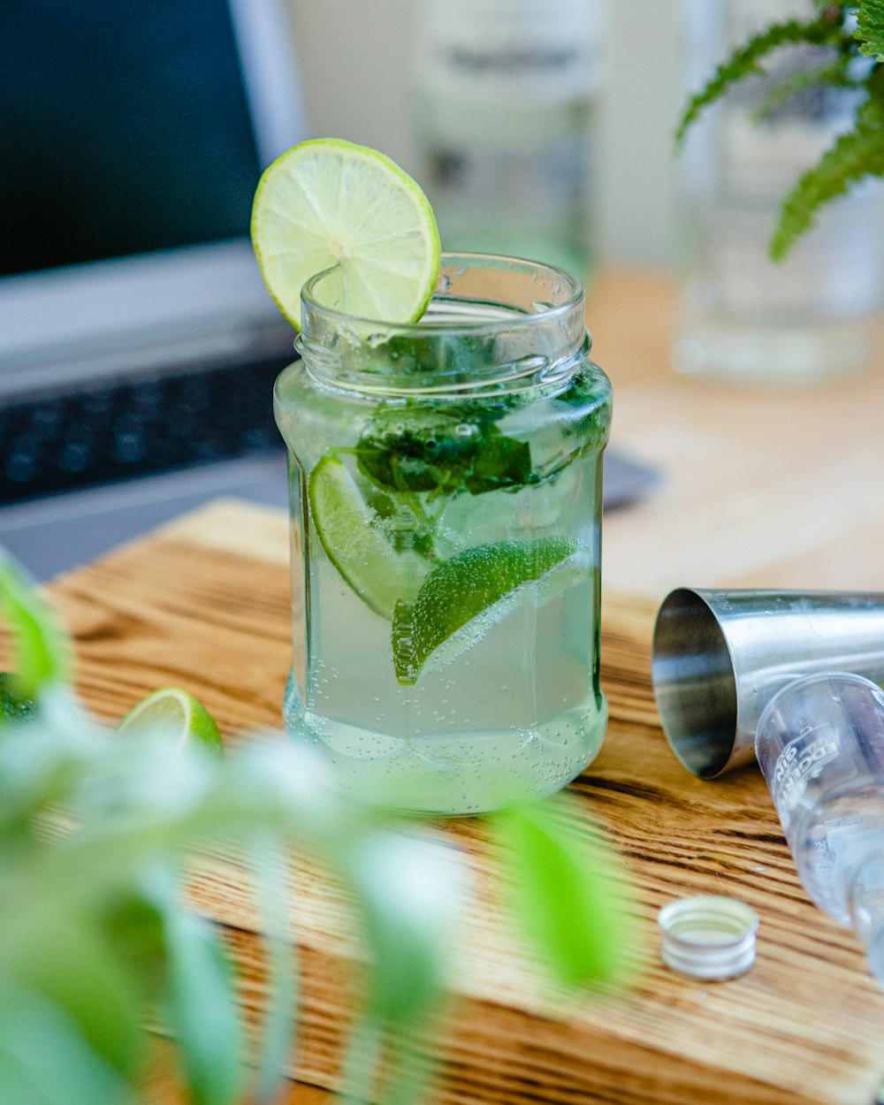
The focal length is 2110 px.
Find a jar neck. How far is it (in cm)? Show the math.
Pixel: (454, 334)
Opposite edges: (301, 354), (582, 318)
Apparent size = sqrt((582 - 301)^2 + (354 - 318)^2) = 283 px
Real size ≈ 6.6 cm
Distance = focal length * real size / apparent size = 2110 * 6.6 / 283 = 49.2 cm
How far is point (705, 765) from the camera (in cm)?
54.2
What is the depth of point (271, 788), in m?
0.324
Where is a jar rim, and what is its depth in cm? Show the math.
Pixel: (458, 326)
Opposite edges: (303, 308), (583, 288)
Apparent size = sqrt((583 - 303)^2 + (308 - 288)^2) = 281 px
Real size ≈ 6.7 cm
Distance = focal length * real size / apparent size = 2110 * 6.7 / 281 = 50.3 cm
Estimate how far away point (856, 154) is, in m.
0.567
